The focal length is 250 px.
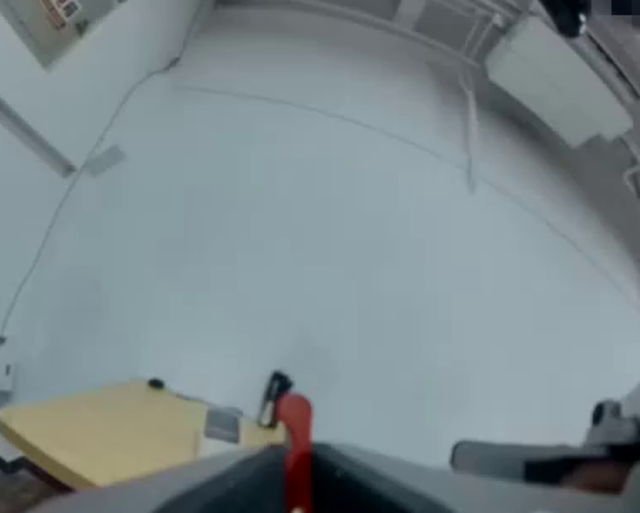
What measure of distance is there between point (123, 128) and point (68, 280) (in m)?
0.78

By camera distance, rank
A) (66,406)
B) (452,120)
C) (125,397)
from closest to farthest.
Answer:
(66,406), (125,397), (452,120)

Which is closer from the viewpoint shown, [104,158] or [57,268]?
[57,268]

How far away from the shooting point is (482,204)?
1254 mm

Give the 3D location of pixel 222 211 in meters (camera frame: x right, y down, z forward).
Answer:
(-0.378, -0.190, 0.975)

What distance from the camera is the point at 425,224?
1128 millimetres

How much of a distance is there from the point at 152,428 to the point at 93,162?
3.695 ft

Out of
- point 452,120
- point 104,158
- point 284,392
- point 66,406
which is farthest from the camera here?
point 452,120

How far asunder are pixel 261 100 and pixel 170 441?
4.698 feet

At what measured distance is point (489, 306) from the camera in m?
1.07

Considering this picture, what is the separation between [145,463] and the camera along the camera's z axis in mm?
284

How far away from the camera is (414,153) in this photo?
125.4 cm

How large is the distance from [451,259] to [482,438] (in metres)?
0.83

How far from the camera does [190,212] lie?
95.0 centimetres

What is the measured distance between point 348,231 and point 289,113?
26.06 inches

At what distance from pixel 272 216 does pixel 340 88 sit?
2.859ft

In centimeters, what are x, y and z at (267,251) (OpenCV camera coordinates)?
(-19.5, -2.2, 95.3)

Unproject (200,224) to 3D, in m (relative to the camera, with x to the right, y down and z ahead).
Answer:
(-0.459, -0.139, 0.941)

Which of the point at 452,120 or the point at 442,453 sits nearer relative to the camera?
the point at 442,453

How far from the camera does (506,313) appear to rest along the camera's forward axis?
1.08 m

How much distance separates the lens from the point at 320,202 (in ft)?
3.48

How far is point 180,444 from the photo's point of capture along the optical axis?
397mm
